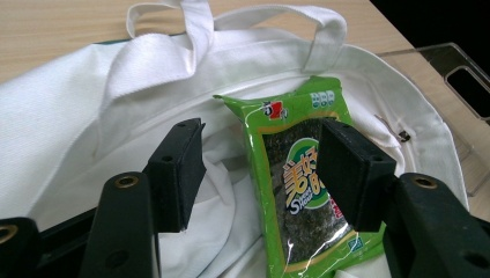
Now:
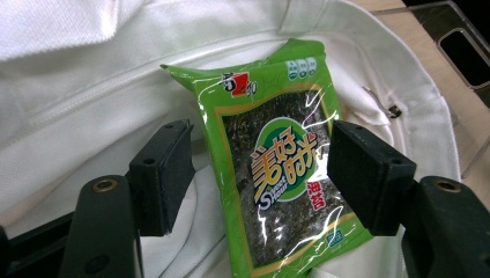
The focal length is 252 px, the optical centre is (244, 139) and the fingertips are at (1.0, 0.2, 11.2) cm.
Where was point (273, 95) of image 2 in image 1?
[300, 120]
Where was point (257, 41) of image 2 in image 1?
[285, 77]
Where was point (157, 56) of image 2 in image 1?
[211, 88]
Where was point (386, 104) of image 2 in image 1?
[396, 130]
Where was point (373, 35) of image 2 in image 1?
[381, 72]
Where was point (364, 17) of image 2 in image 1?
[372, 59]
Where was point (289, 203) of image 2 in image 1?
[314, 210]
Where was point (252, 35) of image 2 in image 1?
[281, 73]
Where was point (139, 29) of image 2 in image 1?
[201, 69]
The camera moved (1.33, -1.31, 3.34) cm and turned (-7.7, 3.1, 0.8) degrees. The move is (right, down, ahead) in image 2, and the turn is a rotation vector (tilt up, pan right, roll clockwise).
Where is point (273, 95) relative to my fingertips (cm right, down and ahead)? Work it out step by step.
Match in image 1: (300, 120)
Lens distortion: small
With the camera's turn undone = (300, 120) rotated by (7.7, -3.1, -0.8) degrees = (286, 85)
Parallax in x = 286 - 273 = 13 px
Pixels from centre = 286 - 244 = 42 px
Depth = (focal length * move right - pixels from centre * move ahead) / parallax = (252 * 1.33 - 42 * 3.34) / 13 = (335.16 - 140.28) / 13 = 194.88 / 13 = 15.0 cm
Right of the camera = (x - centre x) * depth / focal length = (273 - 244) * 15.0 / 252 = 1.7 cm
Down from the camera = (y - centre y) * depth / focal length = (95 - 139) * 15.0 / 252 = -2.6 cm
Offset = (right, down, depth) - fingertips = (1.7, -2.6, 15.0) - (1.0, 0.2, 11.2) = (0.7, -2.8, 3.8) cm
Is that point where the fingertips would close? no
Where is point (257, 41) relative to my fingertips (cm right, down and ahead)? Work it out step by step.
Match in image 1: (285, 77)
Lens distortion: small
With the camera's turn undone = (285, 77) rotated by (7.7, -3.1, -0.8) degrees = (271, 40)
Parallax in x = 271 - 257 = 14 px
Pixels from centre = 271 - 244 = 27 px
Depth = (focal length * move right - pixels from centre * move ahead) / parallax = (252 * 1.33 - 27 * 3.34) / 14 = (335.16 - 90.18) / 14 = 244.98 / 14 = 17.5 cm
Right of the camera = (x - centre x) * depth / focal length = (257 - 244) * 17.5 / 252 = 0.9 cm
Down from the camera = (y - centre y) * depth / focal length = (41 - 139) * 17.5 / 252 = -6.8 cm
Offset = (right, down, depth) - fingertips = (0.9, -6.8, 17.5) - (1.0, 0.2, 11.2) = (-0.1, -7.0, 6.3) cm
Is that point where the fingertips would close? no
